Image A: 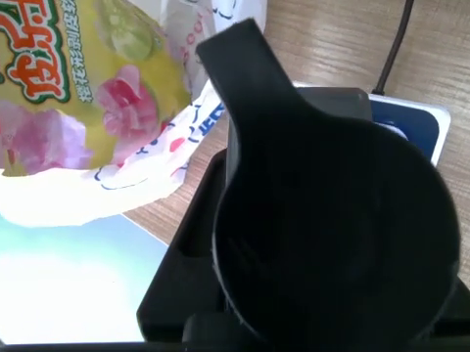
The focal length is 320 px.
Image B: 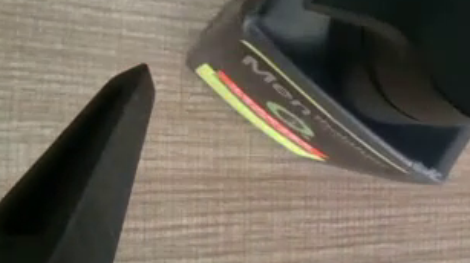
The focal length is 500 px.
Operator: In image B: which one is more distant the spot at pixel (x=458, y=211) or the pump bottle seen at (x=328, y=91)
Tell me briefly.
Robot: the spot at pixel (x=458, y=211)
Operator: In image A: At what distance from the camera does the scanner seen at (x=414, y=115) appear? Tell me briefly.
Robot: Depth: 8 inches.
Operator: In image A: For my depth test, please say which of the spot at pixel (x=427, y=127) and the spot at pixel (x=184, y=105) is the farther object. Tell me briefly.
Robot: Farther: the spot at pixel (x=184, y=105)
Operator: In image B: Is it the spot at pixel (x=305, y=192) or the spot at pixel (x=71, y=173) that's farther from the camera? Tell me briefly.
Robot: The spot at pixel (x=305, y=192), I'd say.
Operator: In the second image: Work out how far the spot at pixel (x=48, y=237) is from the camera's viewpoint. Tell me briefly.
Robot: 3 inches.
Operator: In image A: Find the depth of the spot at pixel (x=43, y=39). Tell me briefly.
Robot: That's 8 inches.
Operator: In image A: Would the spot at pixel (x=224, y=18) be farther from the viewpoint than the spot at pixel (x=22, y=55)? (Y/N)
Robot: Y.
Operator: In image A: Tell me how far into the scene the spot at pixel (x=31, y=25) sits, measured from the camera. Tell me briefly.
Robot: Somewhere near 8 inches.
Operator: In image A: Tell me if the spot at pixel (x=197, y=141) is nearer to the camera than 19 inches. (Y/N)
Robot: Y.
